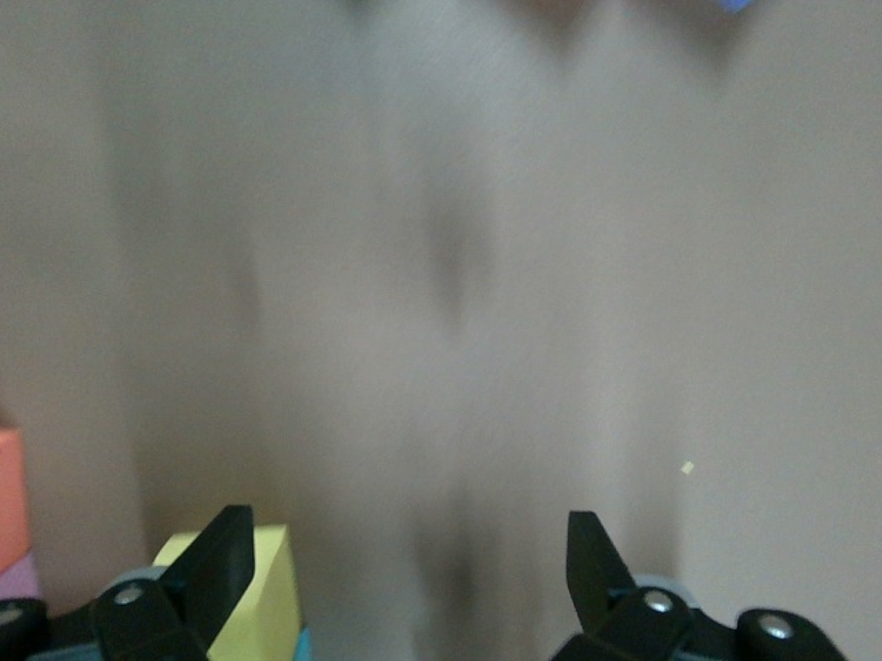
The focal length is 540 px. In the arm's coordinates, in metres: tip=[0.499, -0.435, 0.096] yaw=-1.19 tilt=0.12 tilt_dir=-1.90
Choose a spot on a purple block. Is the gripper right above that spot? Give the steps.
Purple block: pixel (22, 574)
Going straight down, the gripper lands at: (405, 428)
Error right in the picture ≈ -0.185 m
Error up in the picture ≈ -0.061 m
Picture right, in the arm's axes = (cos(yaw), sin(yaw)) = (cos(-1.19), sin(-1.19)) = (0.372, -0.928)
Picture up, in the arm's axes = (-sin(yaw), cos(yaw)) = (0.928, 0.372)
Move = error right · picture right + error up · picture up = -0.185 · (0.372, -0.928) + (-0.061) · (0.928, 0.372) = (-0.125, 0.149) m
Goal = tip + move = (0.499, -0.435) + (-0.125, 0.149) = (0.374, -0.286) m
Length of the move = √((-0.125)² + 0.149²) = 0.194 m
Lined up (within 0.02 m)? 0.194 ≥ 0.02, so no
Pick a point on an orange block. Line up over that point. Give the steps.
Orange block: pixel (14, 448)
Going straight down, the gripper lands at: (405, 428)
Error right in the picture ≈ -0.180 m
Error up in the picture ≈ 0.002 m
Picture right, in the arm's axes = (cos(yaw), sin(yaw)) = (cos(-1.19), sin(-1.19)) = (0.372, -0.928)
Picture up, in the arm's axes = (-sin(yaw), cos(yaw)) = (0.928, 0.372)
Move = error right · picture right + error up · picture up = -0.180 · (0.372, -0.928) + 0.002 · (0.928, 0.372) = (-0.065, 0.168) m
Goal = tip + move = (0.499, -0.435) + (-0.065, 0.168) = (0.434, -0.267) m
Length of the move = √((-0.065)² + 0.168²) = 0.180 m
Lined up before the move (within 0.02 m)? 0.180 ≥ 0.02, so no
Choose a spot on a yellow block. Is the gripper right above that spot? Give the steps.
Yellow block: pixel (262, 630)
Going straight down, the gripper lands at: (405, 428)
Error right in the picture ≈ -0.060 m
Error up in the picture ≈ -0.062 m
Picture right, in the arm's axes = (cos(yaw), sin(yaw)) = (cos(-1.19), sin(-1.19)) = (0.372, -0.928)
Picture up, in the arm's axes = (-sin(yaw), cos(yaw)) = (0.928, 0.372)
Move = error right · picture right + error up · picture up = -0.060 · (0.372, -0.928) + (-0.062) · (0.928, 0.372) = (-0.080, 0.033) m
Goal = tip + move = (0.499, -0.435) + (-0.080, 0.033) = (0.419, -0.402) m
Length of the move = √((-0.080)² + 0.033²) = 0.087 m
Lined up (within 0.02 m)? 0.087 ≥ 0.02, so no
